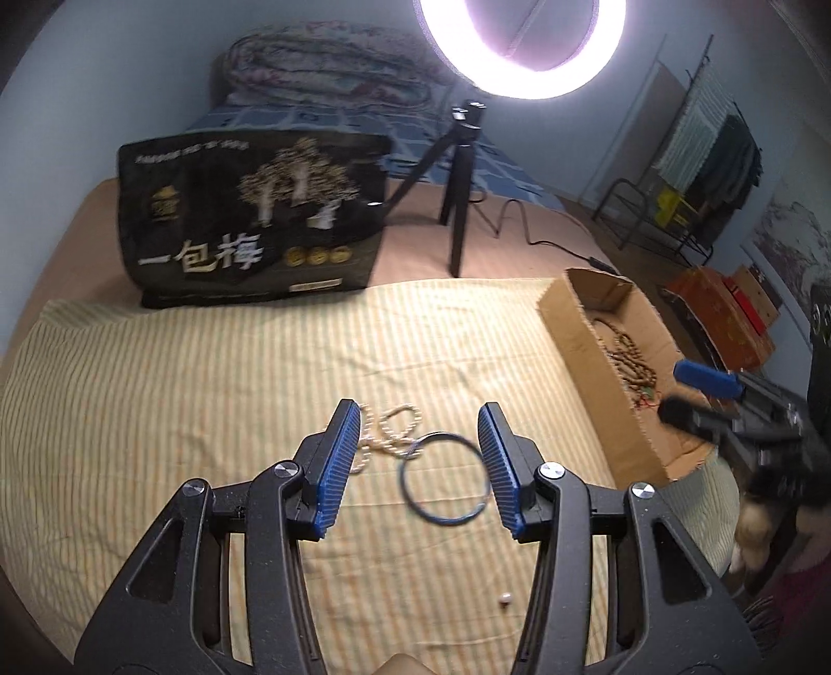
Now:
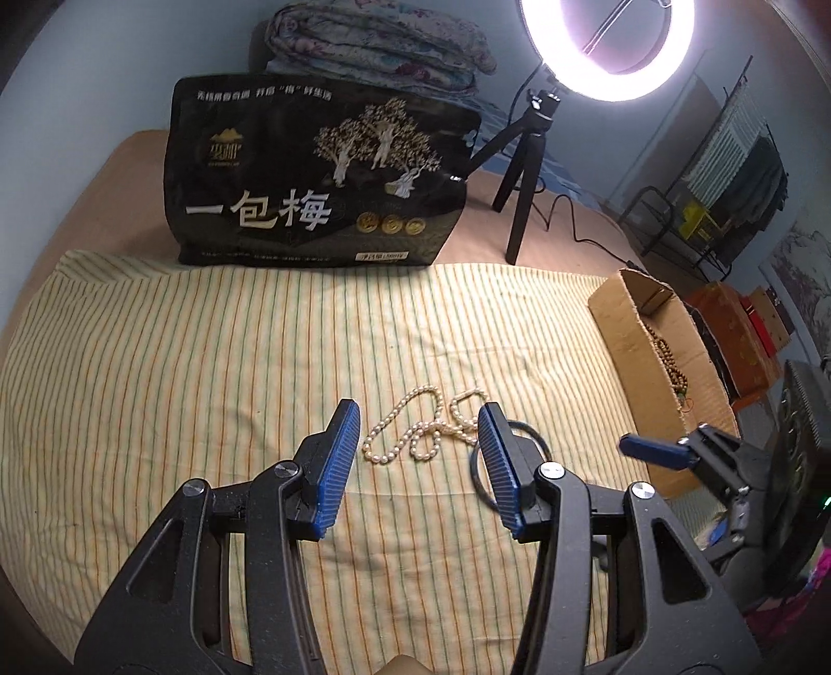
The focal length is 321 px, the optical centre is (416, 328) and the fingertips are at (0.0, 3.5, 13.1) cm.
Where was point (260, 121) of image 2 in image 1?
[191, 177]
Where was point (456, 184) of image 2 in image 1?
[375, 209]
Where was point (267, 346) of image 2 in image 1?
[214, 377]
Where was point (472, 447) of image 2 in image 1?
[405, 459]
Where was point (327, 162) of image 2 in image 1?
[252, 206]
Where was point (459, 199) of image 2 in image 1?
[378, 223]
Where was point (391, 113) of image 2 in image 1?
[302, 153]
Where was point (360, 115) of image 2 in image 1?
[274, 159]
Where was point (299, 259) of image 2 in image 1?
[241, 296]
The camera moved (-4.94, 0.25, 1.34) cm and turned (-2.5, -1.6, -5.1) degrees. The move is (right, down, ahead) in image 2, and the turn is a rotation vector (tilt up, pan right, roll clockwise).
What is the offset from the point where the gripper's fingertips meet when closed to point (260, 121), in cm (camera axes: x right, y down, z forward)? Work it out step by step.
Match in image 1: (191, 177)
Lens distortion: too large to triangulate
Depth ≈ 16.2 cm
Right of the camera ≈ -10.3 cm
Down from the camera ≈ -13.7 cm
From the fingertips = (right, down, depth) − fingertips = (-10.3, -13.7, 16.2) − (0.0, 3.5, 13.1) = (-10.3, -17.2, 3.1) cm
Between the fingers? no
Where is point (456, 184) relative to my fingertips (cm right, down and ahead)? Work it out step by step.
Match in image 1: (375, 209)
Lens distortion: too large to triangulate
Depth ≈ 23.9 cm
Right of the camera ≈ 3.2 cm
Down from the camera ≈ -11.6 cm
From the fingertips = (right, down, depth) − fingertips = (3.2, -11.6, 23.9) − (0.0, 3.5, 13.1) = (3.2, -15.1, 10.8) cm
Between the fingers? no
